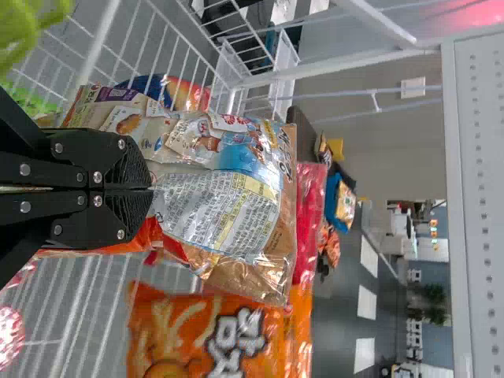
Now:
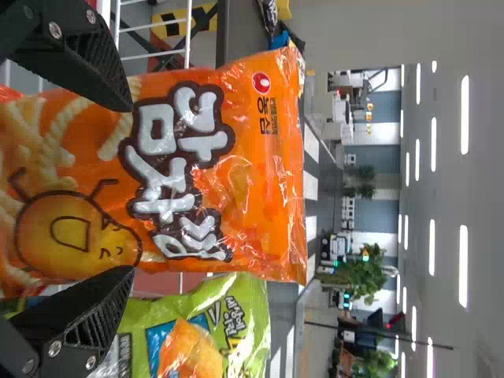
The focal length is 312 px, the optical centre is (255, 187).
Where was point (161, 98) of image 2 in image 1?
[231, 314]
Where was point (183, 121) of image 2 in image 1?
[241, 329]
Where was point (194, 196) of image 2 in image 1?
[241, 374]
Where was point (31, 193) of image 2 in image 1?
[156, 359]
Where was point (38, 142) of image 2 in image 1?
[166, 331]
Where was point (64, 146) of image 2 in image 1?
[178, 335]
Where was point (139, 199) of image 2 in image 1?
[211, 372]
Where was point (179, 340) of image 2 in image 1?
out of view
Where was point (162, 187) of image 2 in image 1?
[224, 366]
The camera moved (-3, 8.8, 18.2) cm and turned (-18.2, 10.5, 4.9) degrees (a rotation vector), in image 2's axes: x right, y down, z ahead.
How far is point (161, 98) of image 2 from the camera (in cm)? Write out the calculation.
Match in image 1: (231, 314)
Lens distortion: small
Without the rotation = (231, 314) rotated by (18.2, -10.5, -4.9) degrees = (182, 214)
Disparity in y = 214 - 98 = 116 px
Pixels from centre = 214 - 187 = 27 px
Depth = (focal length * move down - pixels from centre * move ahead) / disparity = (312 * 8.8 - 27 * 18.2) / 116 = (2745.6 - 491.4) / 116 = 2254.2 / 116 = 19.4 cm
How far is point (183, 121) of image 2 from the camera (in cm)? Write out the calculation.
Match in image 1: (241, 329)
Lens distortion: small
Without the rotation = (241, 329) rotated by (18.2, -10.5, -4.9) degrees = (193, 226)
Disparity in y = 226 - 121 = 105 px
Pixels from centre = 226 - 187 = 39 px
Depth = (focal length * move down - pixels from centre * move ahead) / disparity = (312 * 8.8 - 39 * 18.2) / 105 = (2745.6 - 709.8) / 105 = 2035.8 / 105 = 19.4 cm
